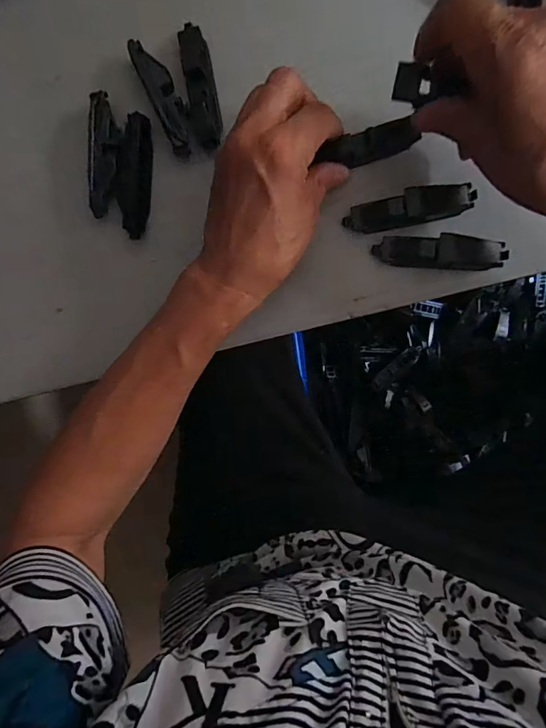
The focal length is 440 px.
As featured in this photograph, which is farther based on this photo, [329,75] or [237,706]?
[329,75]

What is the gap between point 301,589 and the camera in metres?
0.267

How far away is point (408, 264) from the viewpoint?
289 millimetres

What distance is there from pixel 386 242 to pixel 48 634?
0.286 metres

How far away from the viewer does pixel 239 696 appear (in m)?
0.195

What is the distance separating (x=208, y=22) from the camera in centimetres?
29.8

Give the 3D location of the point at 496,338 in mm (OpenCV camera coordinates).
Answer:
(296, -34, 577)

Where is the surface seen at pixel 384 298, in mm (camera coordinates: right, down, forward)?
(76, -44, 295)

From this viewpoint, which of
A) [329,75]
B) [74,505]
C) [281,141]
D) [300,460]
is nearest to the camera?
[281,141]

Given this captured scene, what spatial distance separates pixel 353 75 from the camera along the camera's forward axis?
292mm

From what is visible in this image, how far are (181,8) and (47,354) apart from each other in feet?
0.860

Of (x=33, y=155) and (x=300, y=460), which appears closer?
(x=33, y=155)

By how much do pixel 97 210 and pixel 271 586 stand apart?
274 millimetres

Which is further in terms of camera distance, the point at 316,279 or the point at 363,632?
the point at 316,279

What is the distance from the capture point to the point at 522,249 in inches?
11.14

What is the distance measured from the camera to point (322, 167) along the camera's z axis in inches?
10.84

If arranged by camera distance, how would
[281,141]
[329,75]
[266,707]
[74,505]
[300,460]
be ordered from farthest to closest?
[300,460] > [329,75] > [74,505] > [281,141] > [266,707]

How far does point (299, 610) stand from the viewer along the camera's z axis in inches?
9.41

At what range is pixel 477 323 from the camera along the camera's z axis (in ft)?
1.867

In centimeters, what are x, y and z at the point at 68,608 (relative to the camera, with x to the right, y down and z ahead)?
(-10.7, 12.7, 22.7)

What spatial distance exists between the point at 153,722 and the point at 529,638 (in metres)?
0.204

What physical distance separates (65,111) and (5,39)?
7.0cm

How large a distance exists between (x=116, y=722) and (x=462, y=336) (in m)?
0.528
